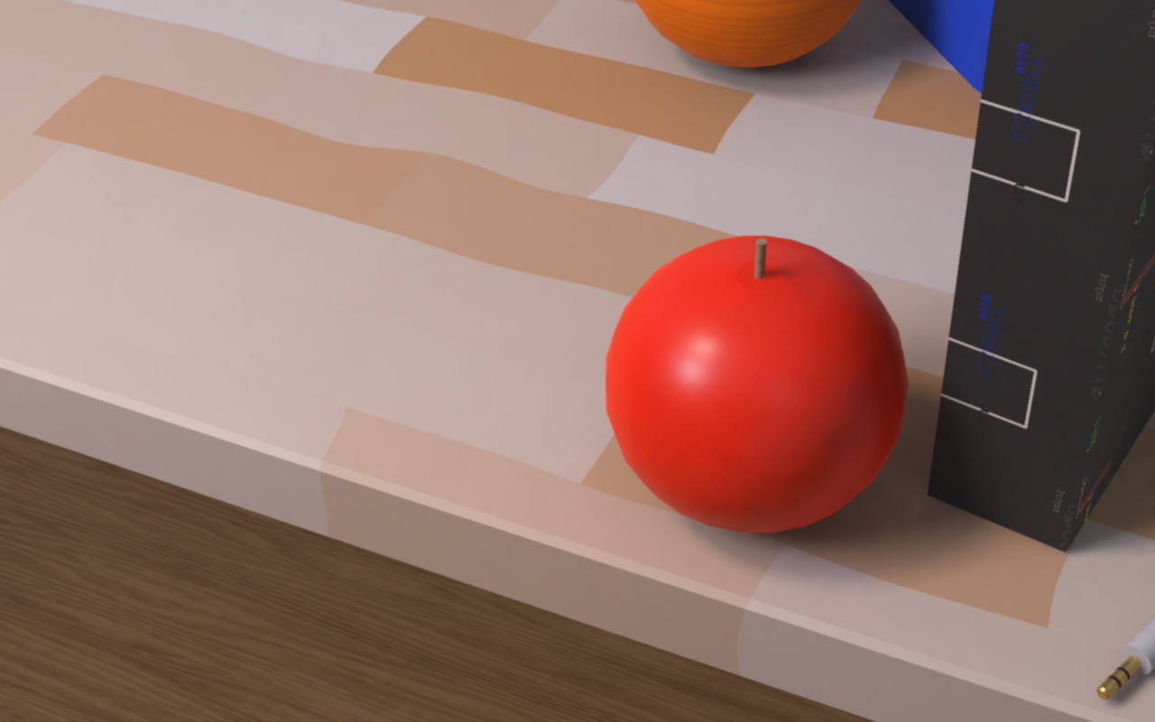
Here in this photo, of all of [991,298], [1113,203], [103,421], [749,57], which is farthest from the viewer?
[749,57]

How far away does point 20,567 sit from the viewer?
1.567m

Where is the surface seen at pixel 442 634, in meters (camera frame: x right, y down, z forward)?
(-0.109, 0.221, 1.498)

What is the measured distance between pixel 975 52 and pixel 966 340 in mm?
202

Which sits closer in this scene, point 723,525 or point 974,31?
point 723,525

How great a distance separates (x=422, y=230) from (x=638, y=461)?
15.1 cm

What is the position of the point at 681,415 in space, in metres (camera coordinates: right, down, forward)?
(0.024, 0.013, 0.432)

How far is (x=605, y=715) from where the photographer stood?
1.432 metres

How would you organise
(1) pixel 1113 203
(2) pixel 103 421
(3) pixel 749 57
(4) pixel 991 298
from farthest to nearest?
(3) pixel 749 57 > (2) pixel 103 421 > (4) pixel 991 298 > (1) pixel 1113 203

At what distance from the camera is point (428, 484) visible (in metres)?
0.488

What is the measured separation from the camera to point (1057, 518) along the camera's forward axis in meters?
0.457

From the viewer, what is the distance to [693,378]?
43.0 cm

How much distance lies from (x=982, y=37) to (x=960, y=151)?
0.137ft

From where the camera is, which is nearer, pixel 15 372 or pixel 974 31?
pixel 15 372

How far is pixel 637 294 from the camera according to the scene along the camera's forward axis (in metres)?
0.456

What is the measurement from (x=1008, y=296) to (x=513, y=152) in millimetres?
219

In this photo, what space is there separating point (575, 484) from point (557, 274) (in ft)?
0.288

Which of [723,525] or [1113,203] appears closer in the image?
[1113,203]

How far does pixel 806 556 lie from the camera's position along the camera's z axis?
46.5 centimetres

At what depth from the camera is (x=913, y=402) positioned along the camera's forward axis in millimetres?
506

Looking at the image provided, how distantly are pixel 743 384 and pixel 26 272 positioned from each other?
0.812 feet

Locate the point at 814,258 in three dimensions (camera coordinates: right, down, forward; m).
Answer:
(0.057, -0.025, 0.448)

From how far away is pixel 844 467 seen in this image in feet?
1.433
